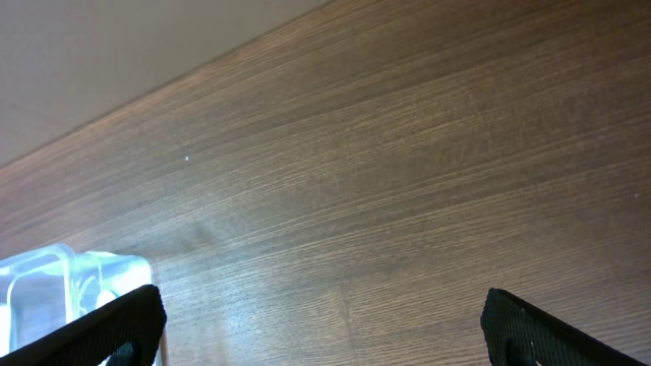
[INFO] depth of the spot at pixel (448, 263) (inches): 11.1
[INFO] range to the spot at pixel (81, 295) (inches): 15.0
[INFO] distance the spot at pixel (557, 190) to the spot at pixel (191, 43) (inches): 15.2
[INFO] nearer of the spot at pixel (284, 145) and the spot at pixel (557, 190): spot at pixel (557, 190)
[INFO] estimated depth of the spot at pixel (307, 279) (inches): 12.3
